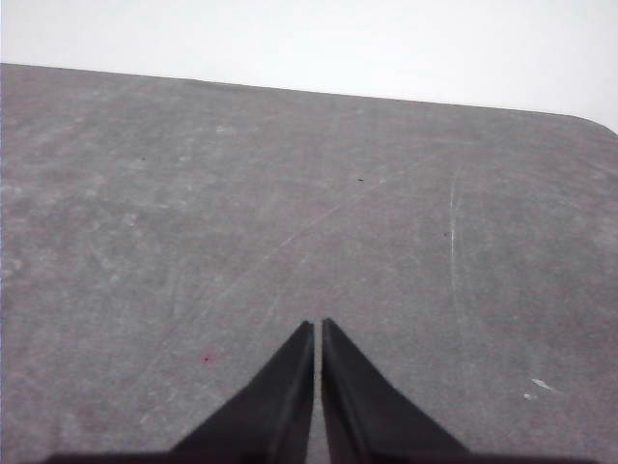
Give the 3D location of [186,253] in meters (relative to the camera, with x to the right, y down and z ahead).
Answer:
(-0.099, 0.017, 0.330)

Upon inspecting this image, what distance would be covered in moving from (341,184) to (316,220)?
0.078 m

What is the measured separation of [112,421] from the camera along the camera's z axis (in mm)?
216

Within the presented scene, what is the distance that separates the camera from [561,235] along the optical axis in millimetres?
394

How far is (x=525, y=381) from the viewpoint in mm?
257

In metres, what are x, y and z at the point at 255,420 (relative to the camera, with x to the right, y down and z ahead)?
(-0.011, 0.032, 0.075)

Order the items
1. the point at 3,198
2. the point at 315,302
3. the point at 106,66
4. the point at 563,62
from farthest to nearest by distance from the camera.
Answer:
the point at 106,66 > the point at 563,62 > the point at 3,198 > the point at 315,302

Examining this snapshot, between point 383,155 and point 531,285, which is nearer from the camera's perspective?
point 531,285

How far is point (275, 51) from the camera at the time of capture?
66.2 cm

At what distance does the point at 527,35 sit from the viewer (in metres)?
0.626

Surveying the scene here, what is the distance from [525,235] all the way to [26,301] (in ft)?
1.270

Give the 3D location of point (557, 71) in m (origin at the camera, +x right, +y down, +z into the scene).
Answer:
(0.356, -0.237, 0.651)

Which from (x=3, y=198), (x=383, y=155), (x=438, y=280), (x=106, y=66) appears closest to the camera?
(x=438, y=280)

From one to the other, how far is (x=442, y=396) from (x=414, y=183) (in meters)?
0.261

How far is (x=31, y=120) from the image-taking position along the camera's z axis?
1.695 feet

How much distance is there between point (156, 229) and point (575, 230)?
0.370m

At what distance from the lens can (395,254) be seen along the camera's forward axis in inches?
13.79

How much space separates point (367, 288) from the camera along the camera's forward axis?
313 mm

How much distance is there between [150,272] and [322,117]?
14.55 inches

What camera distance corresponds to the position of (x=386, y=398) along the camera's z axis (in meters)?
0.081

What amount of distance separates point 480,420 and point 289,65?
0.577 m

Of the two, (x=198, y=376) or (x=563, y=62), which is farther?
(x=563, y=62)
